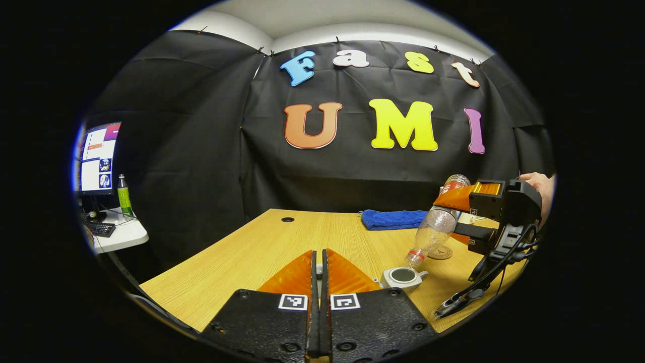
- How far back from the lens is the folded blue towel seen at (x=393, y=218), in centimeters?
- about 57.4 centimeters
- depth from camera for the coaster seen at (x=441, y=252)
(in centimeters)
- about 30.8 centimeters
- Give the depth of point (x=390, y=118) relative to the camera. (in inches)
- about 27.1 inches
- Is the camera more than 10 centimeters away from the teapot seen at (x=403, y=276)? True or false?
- true
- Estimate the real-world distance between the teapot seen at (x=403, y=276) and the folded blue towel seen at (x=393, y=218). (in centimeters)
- about 41.2 centimeters
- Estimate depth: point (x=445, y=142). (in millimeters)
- about 620 millimeters
